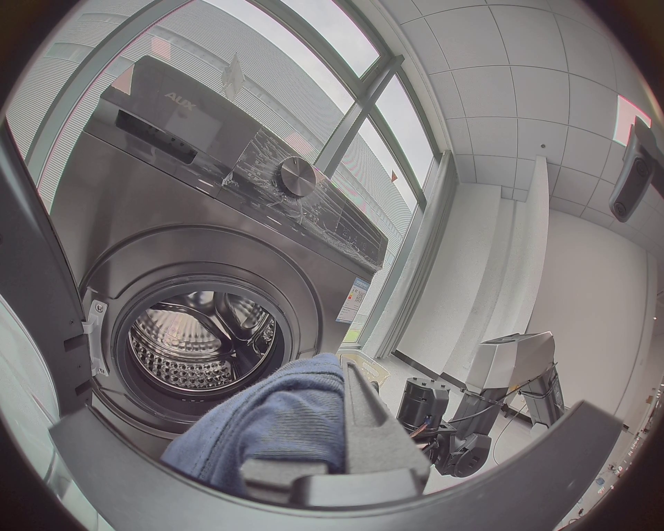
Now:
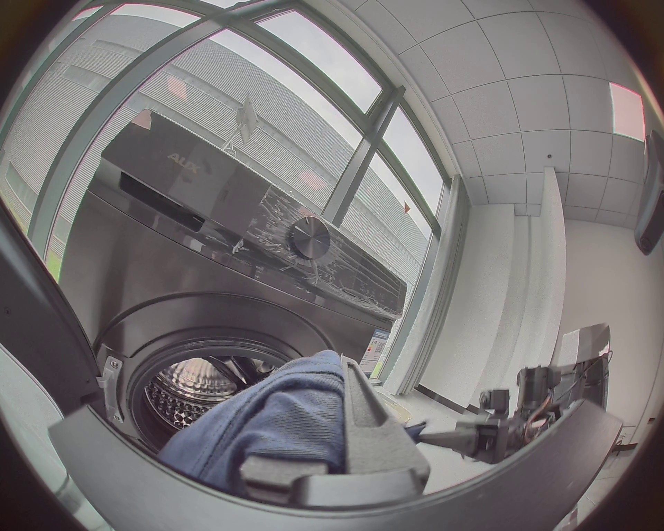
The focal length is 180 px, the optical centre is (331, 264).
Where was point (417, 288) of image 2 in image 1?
[398, 258]
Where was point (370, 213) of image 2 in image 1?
[355, 181]
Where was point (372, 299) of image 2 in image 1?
[353, 245]
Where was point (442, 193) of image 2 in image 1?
[430, 166]
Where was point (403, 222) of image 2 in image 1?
[388, 192]
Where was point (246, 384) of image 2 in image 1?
[231, 342]
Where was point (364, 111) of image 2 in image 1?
[359, 75]
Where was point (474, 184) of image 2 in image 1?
[464, 161]
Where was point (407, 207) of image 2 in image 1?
[394, 177]
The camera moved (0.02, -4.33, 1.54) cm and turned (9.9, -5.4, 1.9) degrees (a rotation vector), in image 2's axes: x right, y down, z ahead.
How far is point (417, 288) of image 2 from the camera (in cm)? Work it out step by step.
Match in image 1: (398, 258)
Lens distortion: small
Corrected for the turn = (398, 258) rotated by (-9.9, 5.4, -1.9) degrees = (419, 287)
Shift in x = 419 − 417 = 2 px, too small to triangulate
Depth by eye ≈ 191.4 cm
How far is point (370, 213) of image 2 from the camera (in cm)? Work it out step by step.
Match in image 1: (355, 181)
Lens distortion: small
Corrected for the turn = (355, 181) rotated by (-9.9, 5.4, -1.9) degrees = (368, 214)
Shift in x = 368 − 370 = -2 px, too small to triangulate
Depth by eye ≈ 136.0 cm
